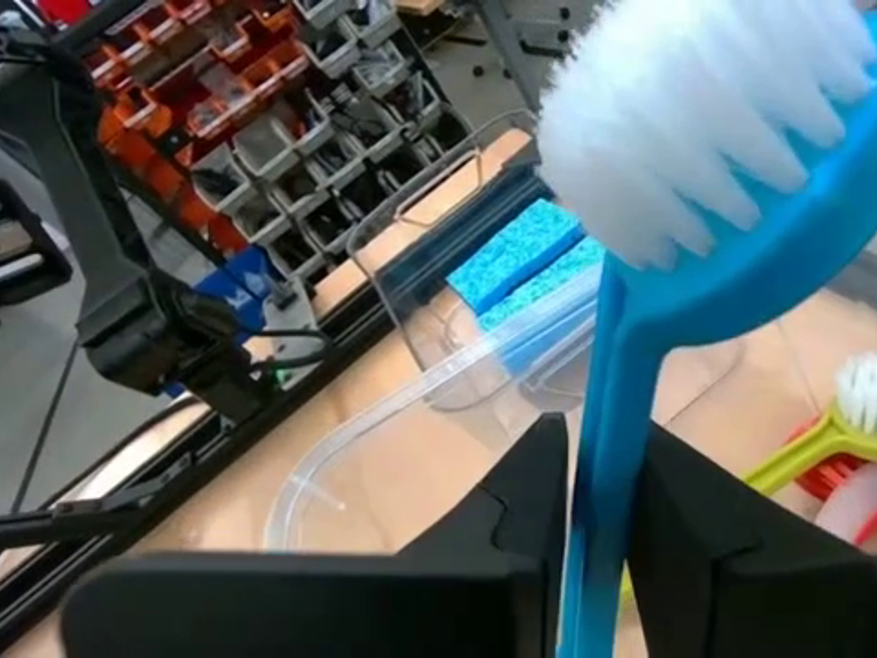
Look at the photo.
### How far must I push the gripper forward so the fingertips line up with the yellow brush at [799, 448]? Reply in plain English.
Roughly 4.3 inches ahead of the tips.

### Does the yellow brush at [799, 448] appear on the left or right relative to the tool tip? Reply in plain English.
It's right for the yellow brush at [799, 448].

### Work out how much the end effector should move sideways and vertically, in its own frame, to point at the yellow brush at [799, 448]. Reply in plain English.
The gripper should go 3.9 inches right and 2.8 inches down.

